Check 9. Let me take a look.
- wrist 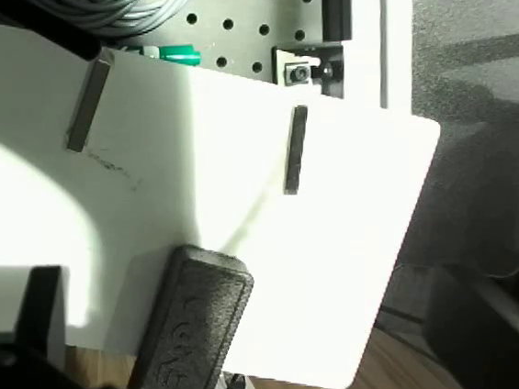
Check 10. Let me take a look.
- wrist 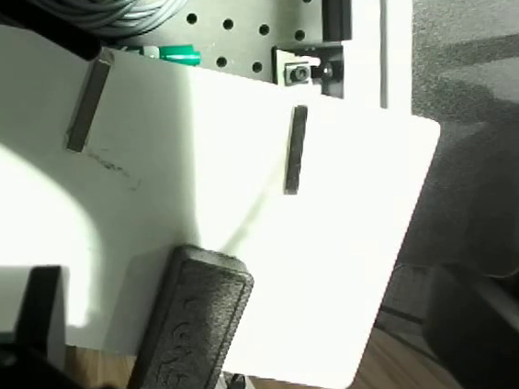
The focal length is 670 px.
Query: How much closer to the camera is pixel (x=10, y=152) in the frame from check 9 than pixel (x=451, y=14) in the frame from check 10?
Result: 13.5 cm
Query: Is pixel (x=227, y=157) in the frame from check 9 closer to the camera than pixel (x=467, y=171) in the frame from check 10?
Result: yes
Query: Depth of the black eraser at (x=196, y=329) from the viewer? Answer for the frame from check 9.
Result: 43.8 cm
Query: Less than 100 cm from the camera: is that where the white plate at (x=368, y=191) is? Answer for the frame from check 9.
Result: yes
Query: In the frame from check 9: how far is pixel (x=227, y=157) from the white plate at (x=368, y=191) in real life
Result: 10.0 cm
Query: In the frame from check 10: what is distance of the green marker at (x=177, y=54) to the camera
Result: 45.1 cm
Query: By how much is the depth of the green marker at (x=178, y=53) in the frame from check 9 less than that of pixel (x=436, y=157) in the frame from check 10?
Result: 11.0 cm
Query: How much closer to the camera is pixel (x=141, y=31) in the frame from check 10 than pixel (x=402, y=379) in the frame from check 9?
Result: 90.4 cm
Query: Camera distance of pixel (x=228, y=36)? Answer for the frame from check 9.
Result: 47.4 cm
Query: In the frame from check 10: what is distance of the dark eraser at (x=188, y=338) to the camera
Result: 43.7 cm
